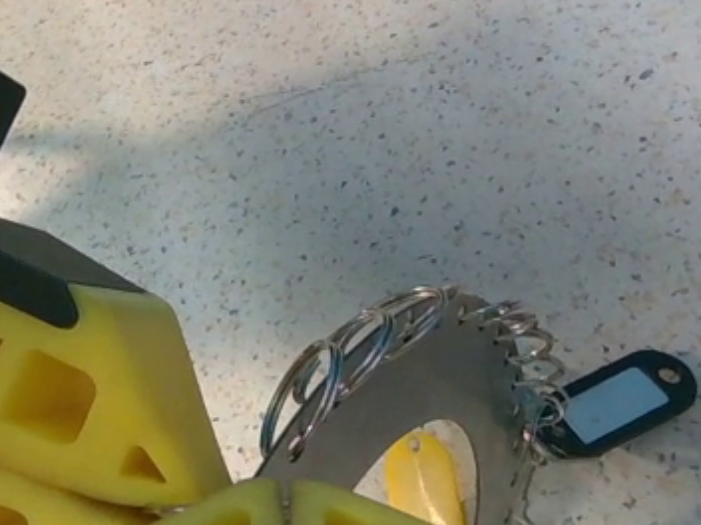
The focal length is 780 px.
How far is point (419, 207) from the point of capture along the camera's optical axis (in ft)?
0.990

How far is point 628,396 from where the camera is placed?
231 millimetres

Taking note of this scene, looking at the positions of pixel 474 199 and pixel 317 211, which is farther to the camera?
pixel 317 211

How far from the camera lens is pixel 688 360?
0.794ft

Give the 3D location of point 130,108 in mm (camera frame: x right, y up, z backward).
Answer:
(-114, 80, -394)

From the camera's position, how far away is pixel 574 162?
0.946ft

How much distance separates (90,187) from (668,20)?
0.265 meters

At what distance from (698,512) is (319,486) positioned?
0.560 ft

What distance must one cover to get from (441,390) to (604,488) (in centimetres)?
10.6

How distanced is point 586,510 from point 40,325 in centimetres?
18.3

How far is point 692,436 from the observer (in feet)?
0.760

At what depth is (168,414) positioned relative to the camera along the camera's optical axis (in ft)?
0.344

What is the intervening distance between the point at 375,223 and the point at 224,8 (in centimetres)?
17.7

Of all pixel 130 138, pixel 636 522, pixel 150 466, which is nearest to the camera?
pixel 150 466

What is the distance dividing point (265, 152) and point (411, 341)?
220mm

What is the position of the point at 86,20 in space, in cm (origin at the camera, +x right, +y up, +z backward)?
(-15.9, 14.6, -45.1)

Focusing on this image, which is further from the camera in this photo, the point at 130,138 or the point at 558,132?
the point at 130,138

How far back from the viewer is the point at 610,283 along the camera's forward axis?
0.262 m

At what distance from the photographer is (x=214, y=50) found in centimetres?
39.3

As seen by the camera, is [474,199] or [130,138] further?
[130,138]

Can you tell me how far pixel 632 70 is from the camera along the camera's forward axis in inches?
11.77

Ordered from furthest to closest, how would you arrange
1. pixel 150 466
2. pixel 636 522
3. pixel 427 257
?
pixel 427 257
pixel 636 522
pixel 150 466

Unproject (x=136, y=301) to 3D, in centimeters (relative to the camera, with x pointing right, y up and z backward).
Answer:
(-3.2, -0.6, -11.3)
